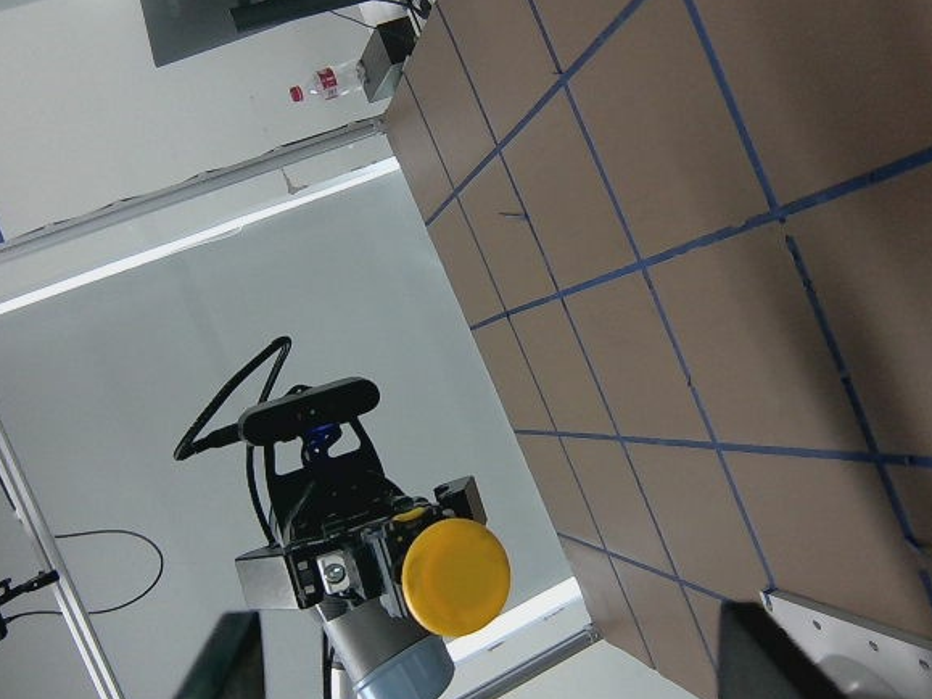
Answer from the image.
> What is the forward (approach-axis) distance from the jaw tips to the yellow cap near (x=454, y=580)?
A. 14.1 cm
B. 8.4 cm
B
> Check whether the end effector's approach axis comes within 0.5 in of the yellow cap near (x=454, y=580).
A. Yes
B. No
B
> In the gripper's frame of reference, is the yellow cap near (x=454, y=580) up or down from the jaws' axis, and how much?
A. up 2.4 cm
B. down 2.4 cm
B
